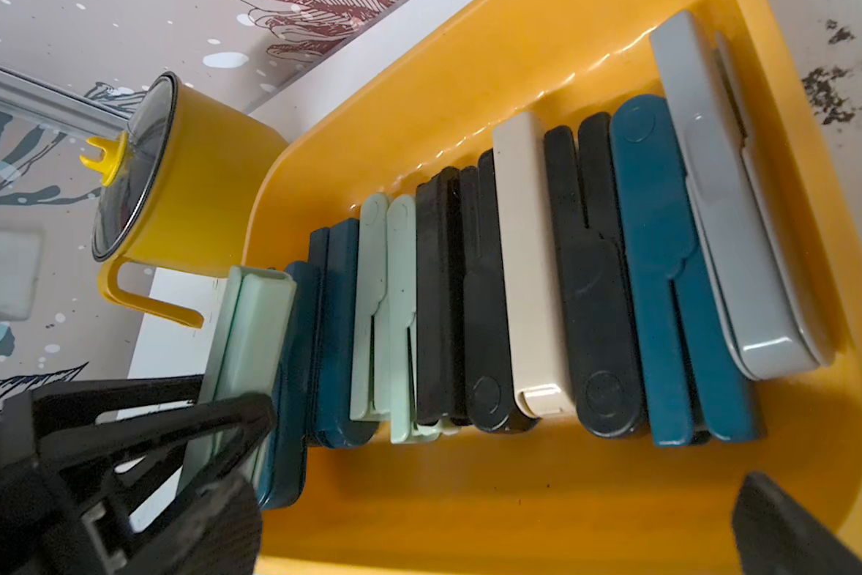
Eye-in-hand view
Relative to where the hand is now, is the yellow pot @ (184, 170) left or right?
=> left
How much reach is still needed along the approach axis to get level with the yellow pot @ (184, 170)?
=> 323 mm
